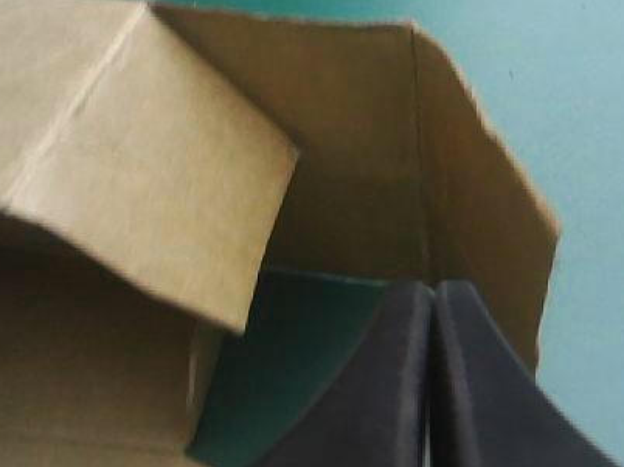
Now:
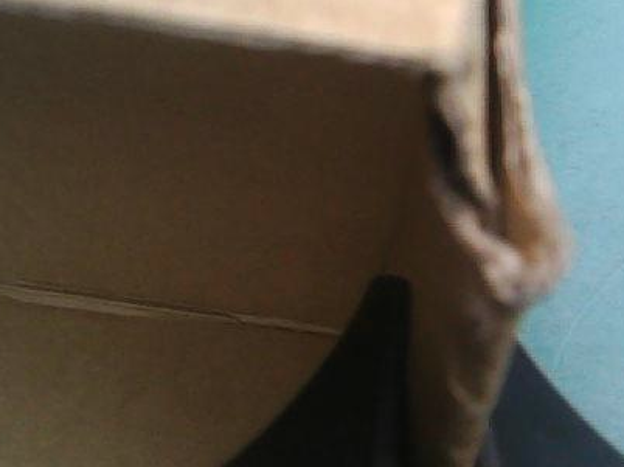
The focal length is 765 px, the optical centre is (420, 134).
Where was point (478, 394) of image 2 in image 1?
on the gripper
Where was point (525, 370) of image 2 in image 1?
on the gripper
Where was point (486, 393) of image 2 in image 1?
on the gripper
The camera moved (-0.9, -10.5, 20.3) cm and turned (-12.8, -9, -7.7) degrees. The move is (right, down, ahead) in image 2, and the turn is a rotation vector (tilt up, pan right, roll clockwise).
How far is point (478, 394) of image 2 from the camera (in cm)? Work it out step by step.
In image 1: it moves with the camera, so can't triangulate
Estimated depth ≈ 8.5 cm
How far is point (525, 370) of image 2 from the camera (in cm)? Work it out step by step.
In image 1: it moves with the camera, so can't triangulate
Estimated depth ≈ 9.0 cm
